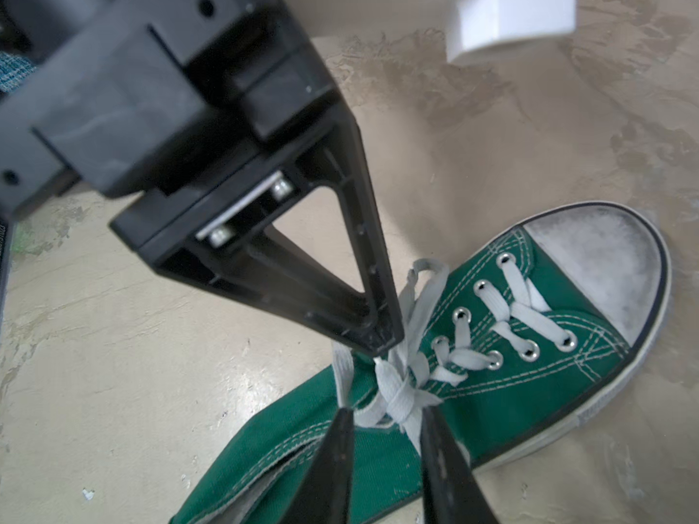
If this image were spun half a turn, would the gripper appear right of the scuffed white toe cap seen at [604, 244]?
yes
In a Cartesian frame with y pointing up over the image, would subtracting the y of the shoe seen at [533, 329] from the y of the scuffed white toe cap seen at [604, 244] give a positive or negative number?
positive
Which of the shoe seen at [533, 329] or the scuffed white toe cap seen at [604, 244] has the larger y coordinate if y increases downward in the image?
the shoe
